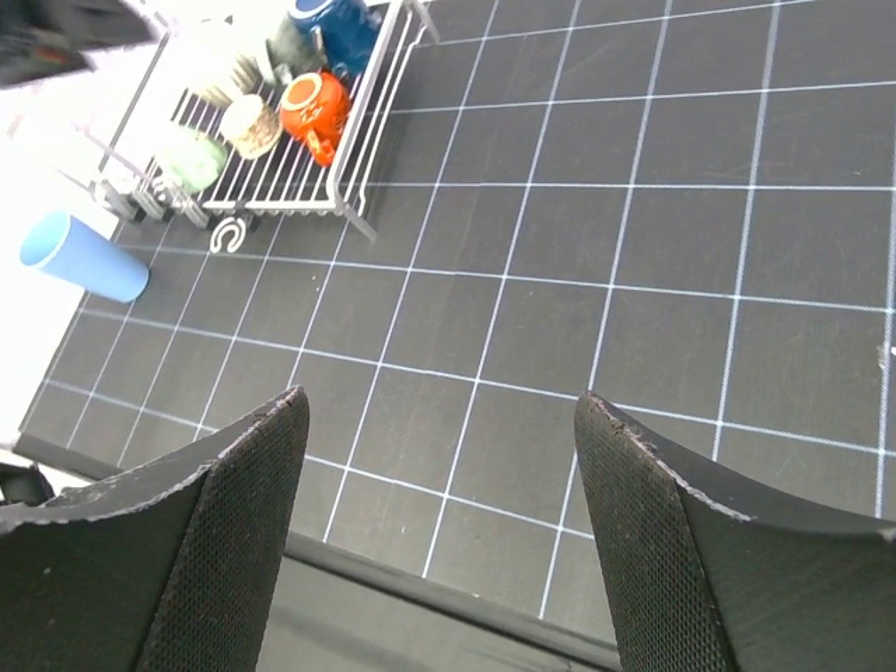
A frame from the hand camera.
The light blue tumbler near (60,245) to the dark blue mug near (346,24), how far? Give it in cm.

Approximately 42.0 cm.

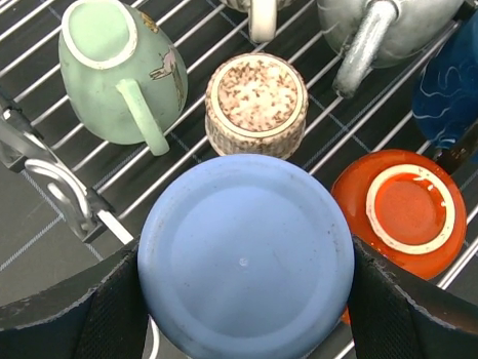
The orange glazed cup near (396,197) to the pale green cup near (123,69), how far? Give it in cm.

Approximately 17.0 cm.

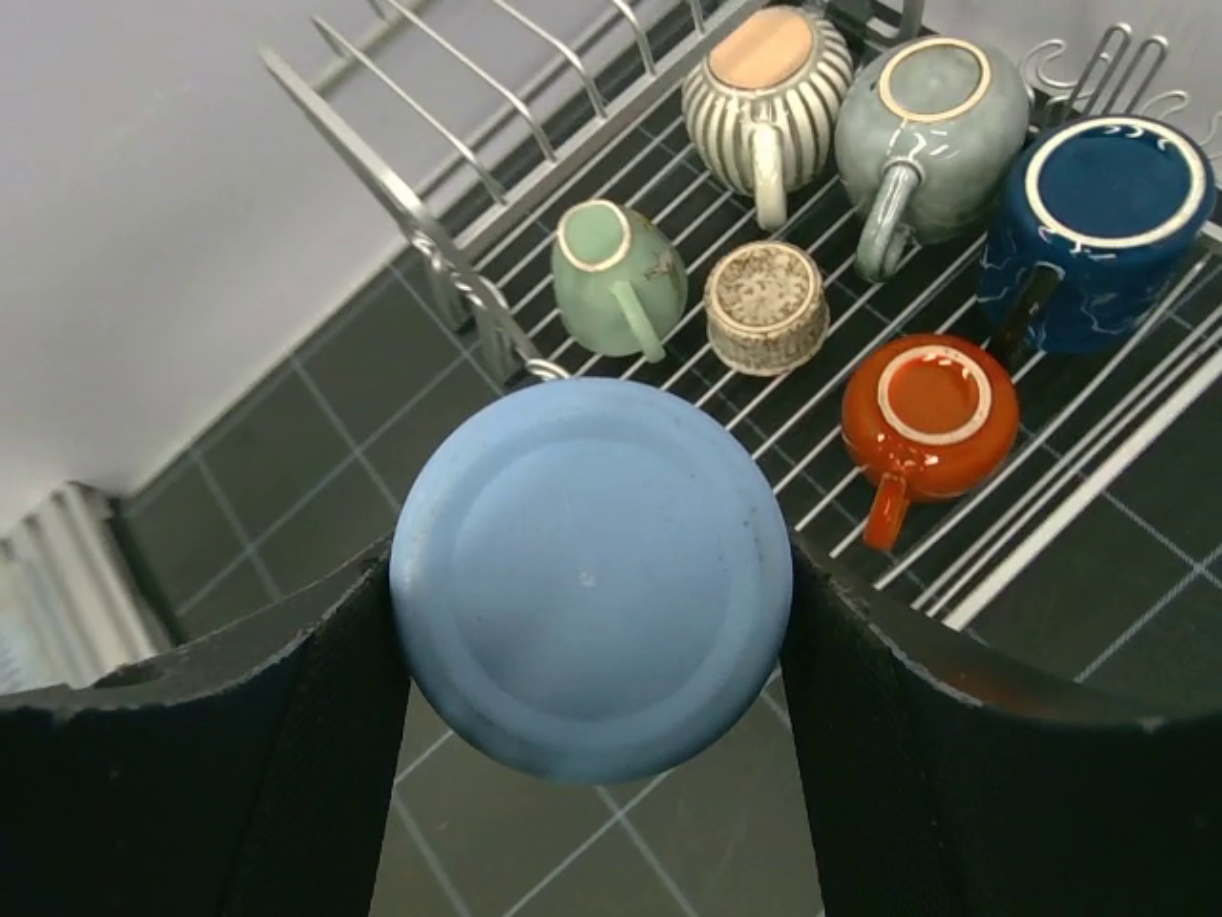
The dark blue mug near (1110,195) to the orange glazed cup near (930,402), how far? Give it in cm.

Approximately 11.9 cm.

